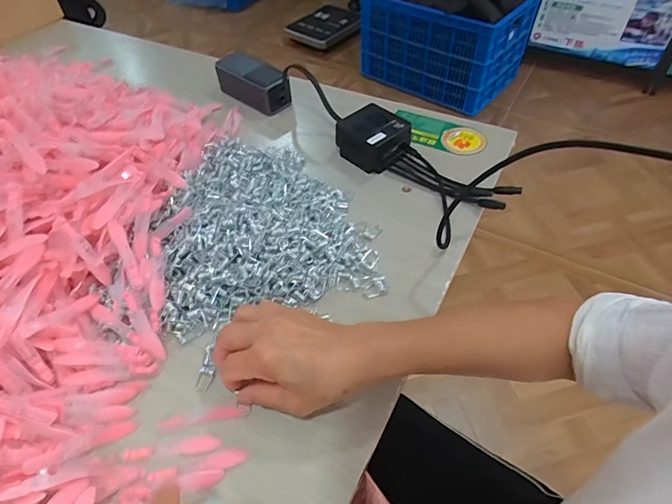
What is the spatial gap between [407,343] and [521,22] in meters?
2.074

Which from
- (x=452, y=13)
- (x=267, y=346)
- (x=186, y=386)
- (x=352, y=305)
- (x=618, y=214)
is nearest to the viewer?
(x=267, y=346)

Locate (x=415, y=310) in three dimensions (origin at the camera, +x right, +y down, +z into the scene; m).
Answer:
(0.080, 0.059, 0.434)

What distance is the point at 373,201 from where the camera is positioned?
0.533 metres

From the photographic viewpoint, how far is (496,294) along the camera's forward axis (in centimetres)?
131.5

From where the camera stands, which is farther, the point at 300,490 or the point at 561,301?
the point at 561,301

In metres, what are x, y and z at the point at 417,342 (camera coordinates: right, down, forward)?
(0.065, 0.072, 0.340)

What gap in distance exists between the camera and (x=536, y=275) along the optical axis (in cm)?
133.9

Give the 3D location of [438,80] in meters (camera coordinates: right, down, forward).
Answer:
(0.439, -0.732, 1.830)

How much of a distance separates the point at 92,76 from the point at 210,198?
13.75 inches

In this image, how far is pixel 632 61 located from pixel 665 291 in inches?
41.89

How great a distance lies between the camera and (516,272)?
134.6 cm

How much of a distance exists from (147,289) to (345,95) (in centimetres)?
45.3

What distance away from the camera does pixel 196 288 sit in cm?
42.6

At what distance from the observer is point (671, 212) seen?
1493 millimetres

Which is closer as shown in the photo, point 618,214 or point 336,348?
point 336,348

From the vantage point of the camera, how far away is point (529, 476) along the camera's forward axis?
0.526 meters

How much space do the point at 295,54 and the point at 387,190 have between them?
187.4 centimetres

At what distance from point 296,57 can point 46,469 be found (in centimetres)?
216.7

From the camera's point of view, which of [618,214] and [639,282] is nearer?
[639,282]

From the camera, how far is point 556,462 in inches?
40.19

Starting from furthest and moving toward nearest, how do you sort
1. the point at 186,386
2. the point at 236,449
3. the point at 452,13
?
the point at 452,13 → the point at 186,386 → the point at 236,449

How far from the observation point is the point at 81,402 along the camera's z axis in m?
0.365
